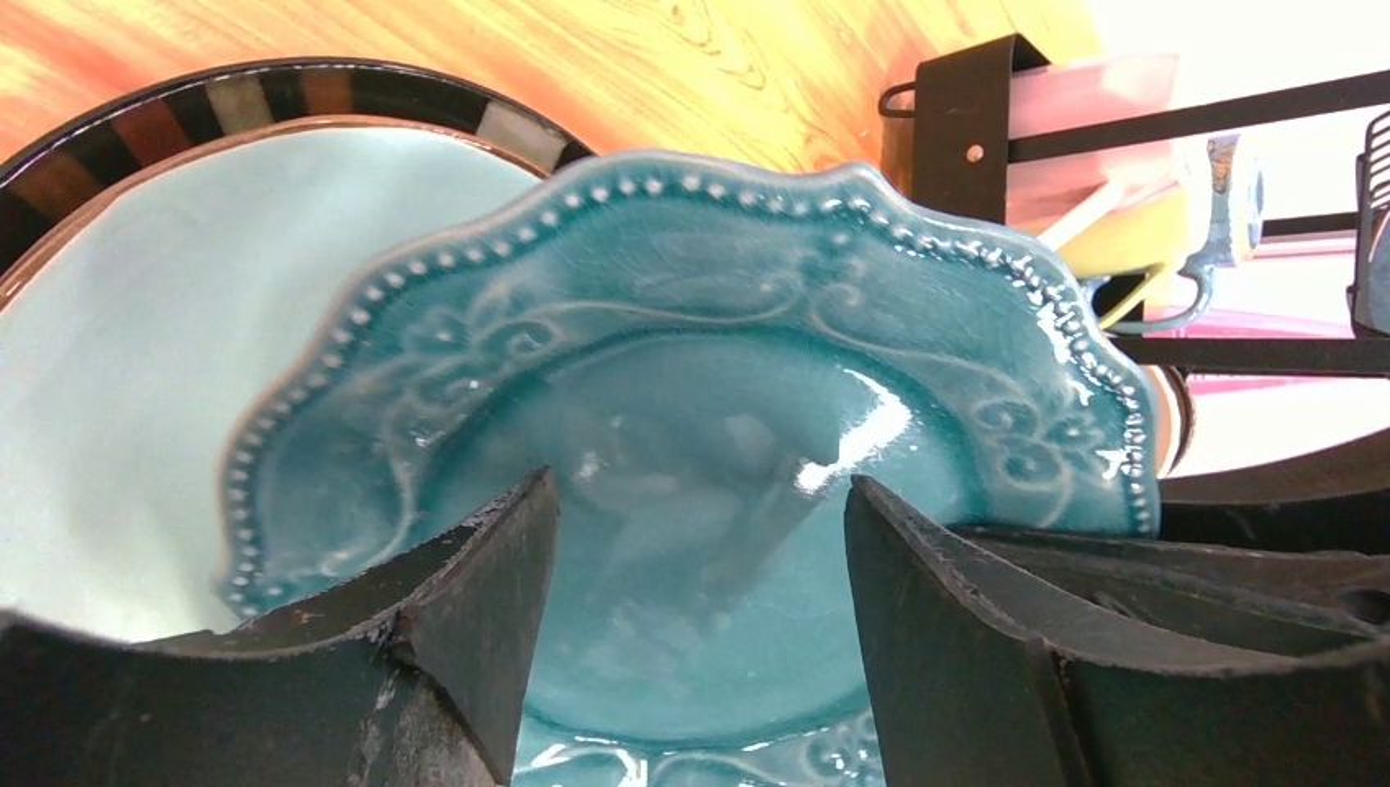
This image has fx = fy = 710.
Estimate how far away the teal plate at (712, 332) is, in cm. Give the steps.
Actual span ~ 18.1 cm
Opposite edges: (225, 469), (1153, 469)
Span in the image = 1153 - 225 = 928 px
Depth = focal length * actual span / span in the image = 710 * 18.1 / 928 = 13.8 cm
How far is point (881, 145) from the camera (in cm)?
38.9
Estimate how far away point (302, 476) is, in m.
0.13
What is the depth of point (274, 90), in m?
0.16
